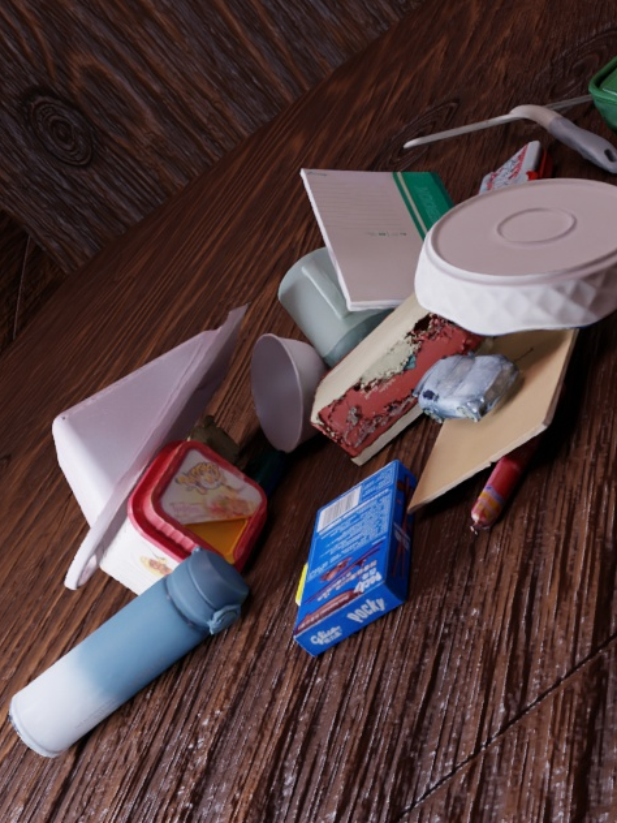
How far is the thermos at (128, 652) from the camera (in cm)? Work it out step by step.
Edges: (22, 740), (236, 569)
Real size parallel to the image plane ~ 22.7 cm
Size in pixels = sqrt((236 - 22)**2 + (740 - 569)**2) = 274 px
Focal length ~ 1190 px
Depth = focal length * real size / size in pixels = 1190 * 22.7 / 274 = 98.6 cm
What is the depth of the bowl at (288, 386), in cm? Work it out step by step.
Edges: (287, 338), (287, 452)
Real size parallel to the image plane ~ 11.3 cm
Size in pixels = 452 - 338 = 114 px
Depth = focal length * real size / size in pixels = 1190 * 11.3 / 114 = 118.0 cm
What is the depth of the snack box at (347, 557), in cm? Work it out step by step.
Edges: (398, 461), (311, 655)
Real size parallel to the image plane ~ 15.8 cm
Size in pixels = sqrt((398 - 311)**2 + (655 - 461)**2) = 213 px
Depth = focal length * real size / size in pixels = 1190 * 15.8 / 213 = 88.3 cm
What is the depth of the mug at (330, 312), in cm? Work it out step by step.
Edges: (290, 267), (363, 339)
Real size parallel to the image plane ~ 9.8 cm
Size in pixels = sqrt((363 - 290)**2 + (339 - 267)**2) = 103 px
Depth = focal length * real size / size in pixels = 1190 * 9.8 / 103 = 113.2 cm
